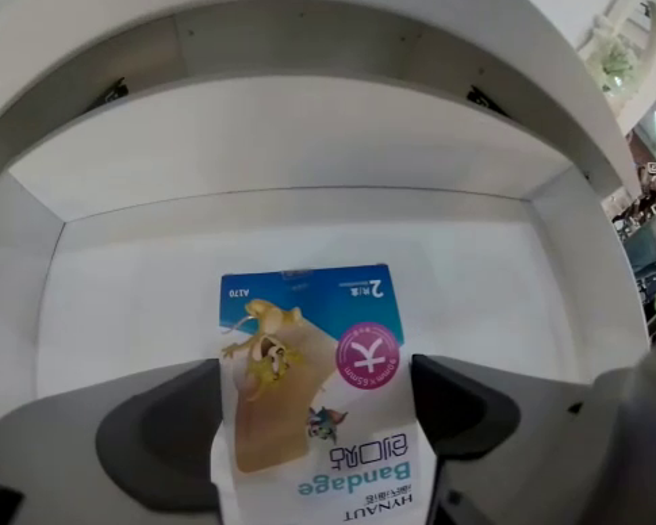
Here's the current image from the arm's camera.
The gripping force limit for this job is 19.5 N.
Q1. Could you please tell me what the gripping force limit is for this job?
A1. 19.5 N

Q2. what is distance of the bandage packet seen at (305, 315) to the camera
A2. about 9.4 cm

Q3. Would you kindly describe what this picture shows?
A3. A gripper with dark pads is at a blue and white bandage packet printed with cartoon characters, in front of an open white drawer or compartment.

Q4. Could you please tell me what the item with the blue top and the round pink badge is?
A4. A packet of bandages

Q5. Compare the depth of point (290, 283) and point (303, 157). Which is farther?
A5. point (303, 157)

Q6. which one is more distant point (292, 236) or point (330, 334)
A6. point (292, 236)

